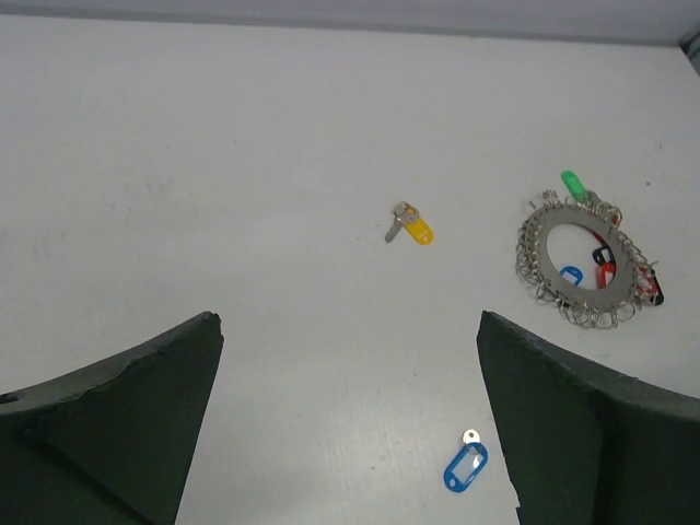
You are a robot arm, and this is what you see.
Query: teleop here, will the blue-tagged key at x=466, y=469 fit between the pads at 4 centimeters open?
Result: Yes
Query: what is distance between the blue-tagged key at x=466, y=469 and the yellow-tagged key at x=412, y=226
Report lengths in centimetres.
Result: About 23.8 centimeters.
Query: Work out how long the blue-tagged key at x=466, y=469 is. Report lengths in centimetres.
Result: That's around 5.0 centimeters.
Query: What is the distance between the camera and the blue-tagged key at x=466, y=469? Report lengths in centimetres.
Result: That's 37.0 centimeters.
